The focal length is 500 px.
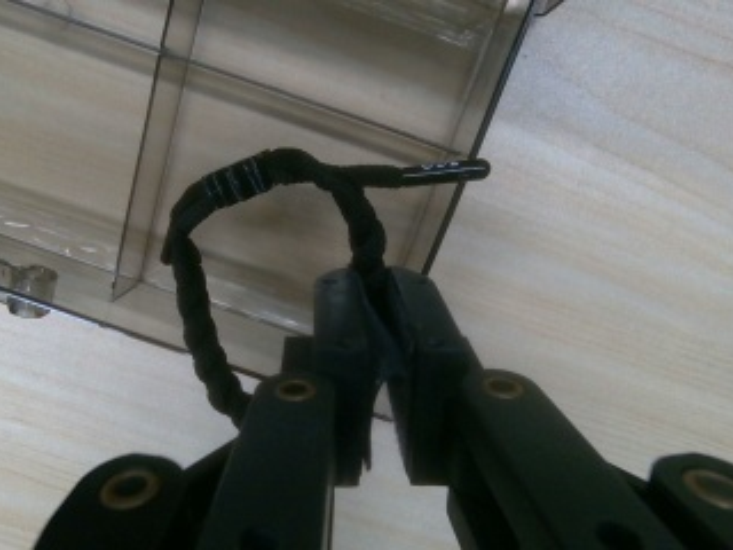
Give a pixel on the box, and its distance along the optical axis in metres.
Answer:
(46,113), 0.134 metres

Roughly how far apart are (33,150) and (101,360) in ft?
0.222

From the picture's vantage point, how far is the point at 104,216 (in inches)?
5.60

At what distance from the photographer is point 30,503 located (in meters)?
0.167

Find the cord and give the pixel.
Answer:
(184,276)

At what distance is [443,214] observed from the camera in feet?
0.474

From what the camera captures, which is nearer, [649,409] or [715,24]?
[715,24]

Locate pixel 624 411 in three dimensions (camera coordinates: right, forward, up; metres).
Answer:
(0.080, 0.163, -0.043)

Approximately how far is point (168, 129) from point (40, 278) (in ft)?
0.180

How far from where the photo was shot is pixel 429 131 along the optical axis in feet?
0.456

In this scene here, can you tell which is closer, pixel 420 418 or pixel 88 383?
pixel 420 418

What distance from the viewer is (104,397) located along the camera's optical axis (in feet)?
0.516

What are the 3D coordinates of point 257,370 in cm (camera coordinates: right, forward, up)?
(-3.5, 15.6, -3.0)

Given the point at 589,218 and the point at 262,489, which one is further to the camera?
the point at 589,218

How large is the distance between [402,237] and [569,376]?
69mm

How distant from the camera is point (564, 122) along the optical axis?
14.0 cm

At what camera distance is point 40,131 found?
0.135 m

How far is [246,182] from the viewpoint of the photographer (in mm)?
109
